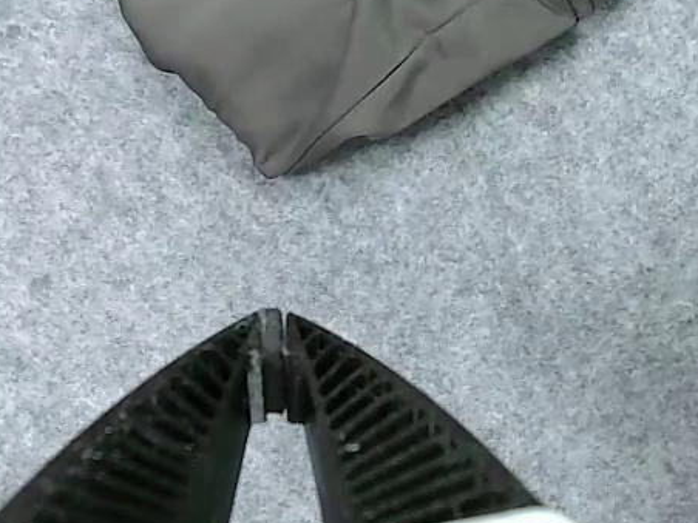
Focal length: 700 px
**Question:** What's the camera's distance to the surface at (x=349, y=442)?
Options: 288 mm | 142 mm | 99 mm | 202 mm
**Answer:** 99 mm

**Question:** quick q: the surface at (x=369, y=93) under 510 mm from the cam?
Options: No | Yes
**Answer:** Yes

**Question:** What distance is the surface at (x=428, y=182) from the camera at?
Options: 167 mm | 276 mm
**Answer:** 276 mm

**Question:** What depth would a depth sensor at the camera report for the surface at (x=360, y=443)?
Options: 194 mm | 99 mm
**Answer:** 99 mm

